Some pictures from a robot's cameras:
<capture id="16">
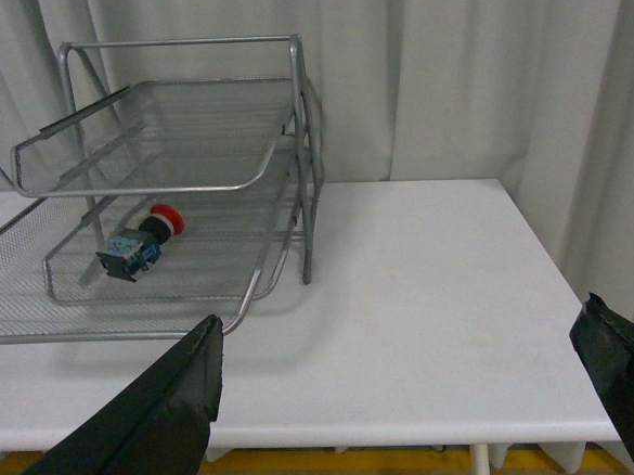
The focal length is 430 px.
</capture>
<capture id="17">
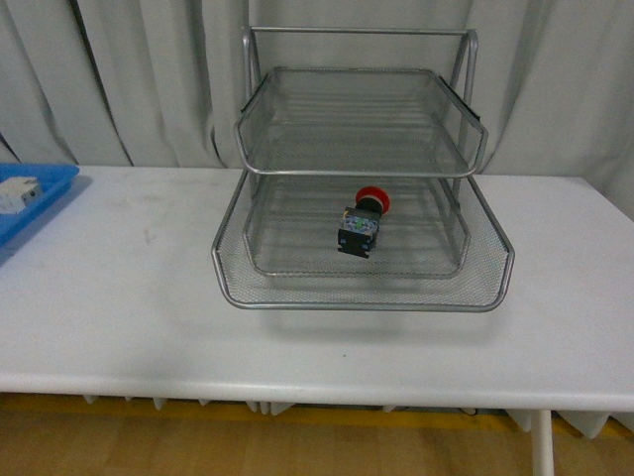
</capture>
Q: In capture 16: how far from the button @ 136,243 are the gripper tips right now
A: Roughly 38.1 centimetres
